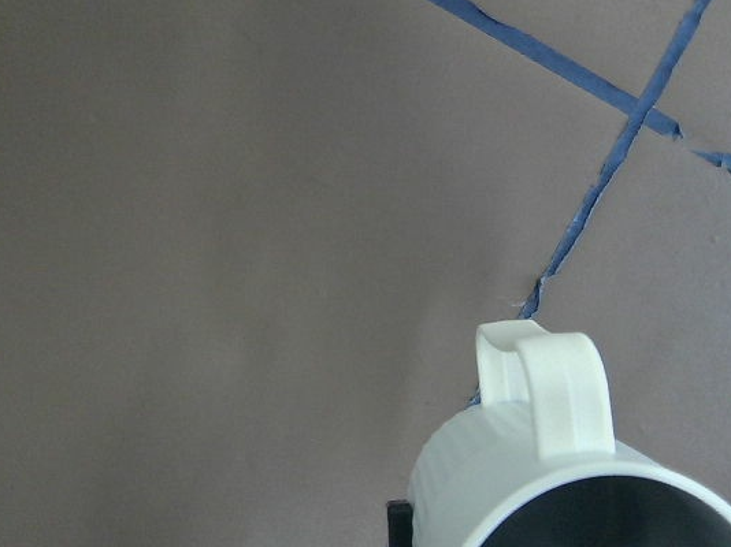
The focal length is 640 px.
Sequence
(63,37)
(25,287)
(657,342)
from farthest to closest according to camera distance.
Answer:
(657,342)
(25,287)
(63,37)

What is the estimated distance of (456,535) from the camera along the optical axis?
152 millimetres

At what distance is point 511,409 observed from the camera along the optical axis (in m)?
0.191

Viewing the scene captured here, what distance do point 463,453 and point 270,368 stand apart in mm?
205

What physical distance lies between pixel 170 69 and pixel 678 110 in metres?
0.275

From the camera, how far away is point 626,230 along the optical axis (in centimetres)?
36.6

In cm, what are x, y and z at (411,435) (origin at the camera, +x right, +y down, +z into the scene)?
(2.8, 9.8, 38.3)

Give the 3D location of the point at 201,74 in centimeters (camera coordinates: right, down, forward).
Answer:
(-8.4, -10.2, 33.2)

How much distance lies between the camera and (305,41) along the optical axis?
0.332 metres

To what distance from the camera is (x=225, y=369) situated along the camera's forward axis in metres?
0.366

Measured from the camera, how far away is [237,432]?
0.374m

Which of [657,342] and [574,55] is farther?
[657,342]

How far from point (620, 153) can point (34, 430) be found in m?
0.367

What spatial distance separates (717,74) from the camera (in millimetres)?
351

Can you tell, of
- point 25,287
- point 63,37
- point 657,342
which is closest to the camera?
point 63,37

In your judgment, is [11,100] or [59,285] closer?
[11,100]

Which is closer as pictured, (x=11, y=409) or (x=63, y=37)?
(x=63, y=37)

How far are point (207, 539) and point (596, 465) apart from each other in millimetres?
303

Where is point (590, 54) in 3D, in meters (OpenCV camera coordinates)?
(0.121, -0.118, 0.344)

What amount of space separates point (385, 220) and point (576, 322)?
0.427 feet

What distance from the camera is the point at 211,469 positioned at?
37.7cm

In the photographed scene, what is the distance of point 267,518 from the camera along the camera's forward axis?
38.7 cm

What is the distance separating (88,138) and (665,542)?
0.315 meters
